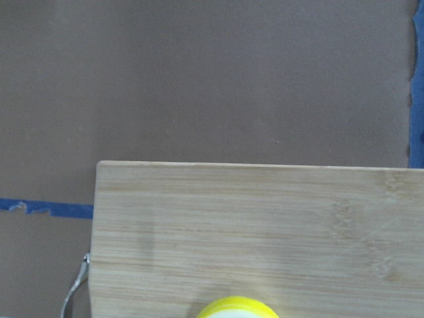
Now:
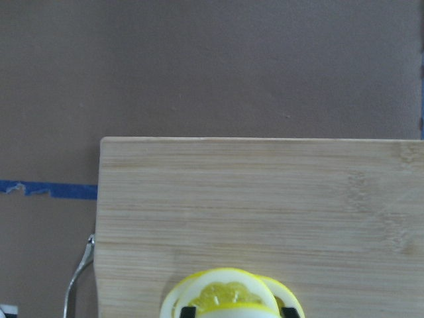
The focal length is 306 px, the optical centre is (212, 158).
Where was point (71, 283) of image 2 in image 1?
[66, 300]
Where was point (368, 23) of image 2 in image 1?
[357, 52]
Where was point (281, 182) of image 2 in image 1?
[268, 207]
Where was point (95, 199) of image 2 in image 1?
[91, 219]
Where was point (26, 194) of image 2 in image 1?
[28, 213]
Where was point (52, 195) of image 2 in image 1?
[52, 214]
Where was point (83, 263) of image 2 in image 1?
[79, 281]
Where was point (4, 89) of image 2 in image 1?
[8, 112]
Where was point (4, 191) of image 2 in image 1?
[7, 209]
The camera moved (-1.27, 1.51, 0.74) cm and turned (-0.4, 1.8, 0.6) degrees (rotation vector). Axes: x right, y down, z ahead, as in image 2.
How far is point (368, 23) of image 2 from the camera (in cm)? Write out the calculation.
Same point in image 1: (357, 52)
Lens distortion: small
Corrected for the turn = (357, 52) rotated by (0.4, -1.8, -0.6) degrees = (345, 50)
Shift in y = 50 − 23 = 27 px
Pixels from centre = 50 − 158 = -108 px
Depth = (focal length × move down − pixels from centre × move ahead) / shift = (306 × 1.51 − (-108) × 0.74) / 27 = (462.06 − (-79.92)) / 27 = 541.98 / 27 = 20.1 cm
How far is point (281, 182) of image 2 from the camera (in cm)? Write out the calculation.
Same point in image 1: (268, 207)
Lens distortion: small
Corrected for the turn = (268, 207) rotated by (0.4, -1.8, -0.6) degrees = (259, 204)
Shift in x = 259 − 281 = -22 px
Pixels from centre = 259 − 212 = 47 px
Depth = (focal length × move right − pixels from centre × move ahead) / shift = (306 × (-1.27) − 47 × 0.74) / (-22) = (-388.62 − 34.78) / (-22) = -423.4 / (-22) = 19.2 cm
